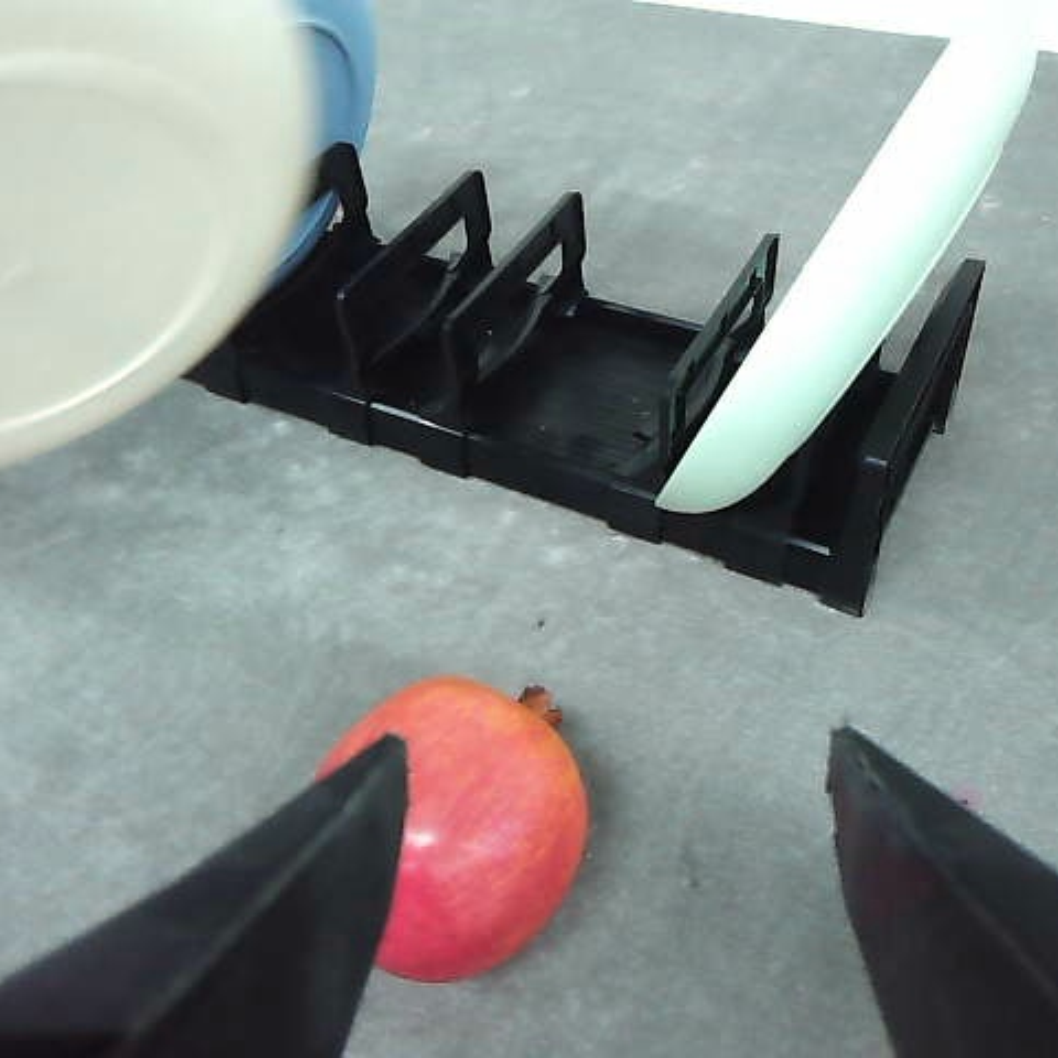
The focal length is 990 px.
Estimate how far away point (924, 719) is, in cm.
33.4
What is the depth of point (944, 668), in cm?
34.6
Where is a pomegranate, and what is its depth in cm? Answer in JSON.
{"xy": [477, 827], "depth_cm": 25.2}
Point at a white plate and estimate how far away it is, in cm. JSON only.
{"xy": [69, 219], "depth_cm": 26.8}
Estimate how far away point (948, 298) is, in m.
0.359
